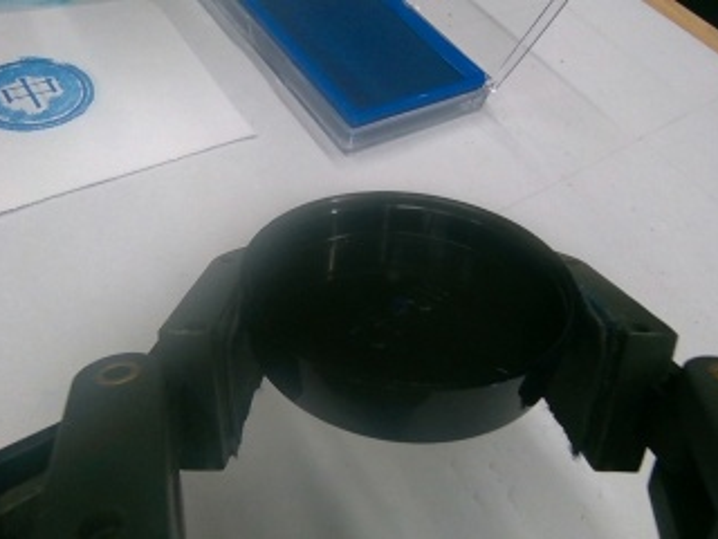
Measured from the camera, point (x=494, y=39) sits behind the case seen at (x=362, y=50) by 6.3 cm.
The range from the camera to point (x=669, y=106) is 29.3 cm.
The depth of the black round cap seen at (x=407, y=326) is 8.6 cm.
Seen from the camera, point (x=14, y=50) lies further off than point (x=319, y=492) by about 6.7 cm.
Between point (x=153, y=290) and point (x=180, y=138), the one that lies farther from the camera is point (x=180, y=138).
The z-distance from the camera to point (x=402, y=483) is 13.9 cm.
